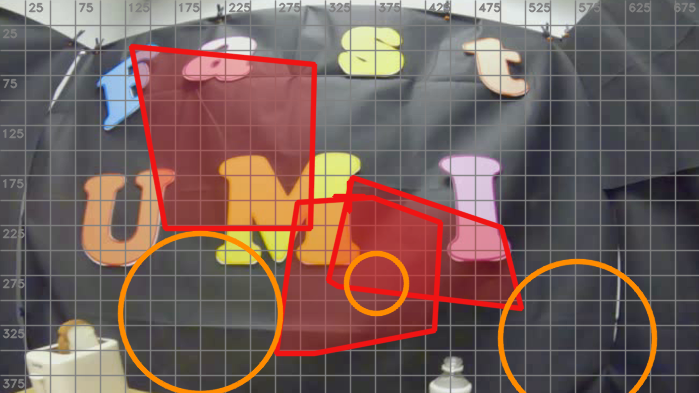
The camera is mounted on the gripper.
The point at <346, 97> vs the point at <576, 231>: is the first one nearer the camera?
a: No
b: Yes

a

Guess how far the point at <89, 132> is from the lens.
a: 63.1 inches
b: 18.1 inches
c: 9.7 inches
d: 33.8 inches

d

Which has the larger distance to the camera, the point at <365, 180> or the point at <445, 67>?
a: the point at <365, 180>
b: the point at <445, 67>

b

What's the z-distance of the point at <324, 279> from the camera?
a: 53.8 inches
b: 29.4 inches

b

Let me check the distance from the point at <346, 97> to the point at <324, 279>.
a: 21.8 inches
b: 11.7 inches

a

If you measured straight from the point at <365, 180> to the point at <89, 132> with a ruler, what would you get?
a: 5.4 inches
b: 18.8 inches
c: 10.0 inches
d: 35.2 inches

d

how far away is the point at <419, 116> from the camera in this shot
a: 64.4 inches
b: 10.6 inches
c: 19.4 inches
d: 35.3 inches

d

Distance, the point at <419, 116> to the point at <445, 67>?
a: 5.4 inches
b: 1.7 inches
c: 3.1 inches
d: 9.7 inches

d

